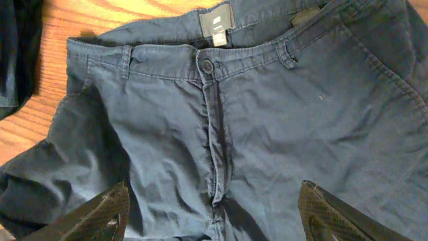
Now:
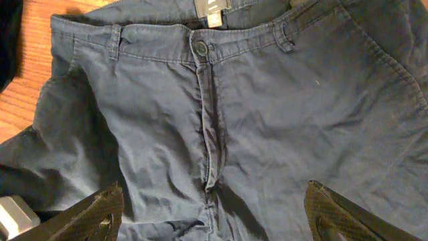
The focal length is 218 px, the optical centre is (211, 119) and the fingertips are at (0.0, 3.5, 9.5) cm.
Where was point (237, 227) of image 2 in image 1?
out of view
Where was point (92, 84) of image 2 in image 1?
[104, 101]
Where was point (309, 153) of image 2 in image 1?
[315, 167]
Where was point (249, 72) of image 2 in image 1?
[254, 88]
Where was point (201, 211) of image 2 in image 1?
[208, 226]
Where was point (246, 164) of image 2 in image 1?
[252, 178]
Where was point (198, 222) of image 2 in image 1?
[205, 237]
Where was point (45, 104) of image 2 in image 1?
[61, 119]
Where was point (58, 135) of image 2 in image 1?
[73, 148]
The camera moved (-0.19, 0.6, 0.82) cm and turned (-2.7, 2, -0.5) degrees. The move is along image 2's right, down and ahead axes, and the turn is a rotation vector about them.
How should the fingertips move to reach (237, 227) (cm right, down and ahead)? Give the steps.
Same point in image 1: out of view, so can't triangulate
Estimated depth ≈ 26.8 cm
Right of the camera = (x - centre x) × depth / focal length = (237 - 211) × 26.8 / 218 = 3.2 cm
Down from the camera = (y - centre y) × depth / focal length = (227 - 119) × 26.8 / 218 = 13.3 cm
Offset = (right, down, depth) - fingertips = (3.2, 13.3, 26.8) - (0.0, 3.5, 9.5) = (3.2, 9.8, 17.3) cm
Between the fingers? no
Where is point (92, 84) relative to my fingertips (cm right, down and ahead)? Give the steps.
Same point in image 1: (104, 101)
Lens distortion: small
With the camera's turn undone = (104, 101) rotated by (2.7, -2, 0.5) degrees = (94, 89)
Parallax in y = 89 - 84 = 5 px, too small to triangulate
Estimated depth ≈ 28.6 cm
Right of the camera ≈ -15.8 cm
Down from the camera ≈ -4.6 cm
Offset = (right, down, depth) - fingertips = (-15.8, -4.6, 28.6) - (0.0, 3.5, 9.5) = (-15.8, -8.1, 19.1) cm
Between the fingers? no
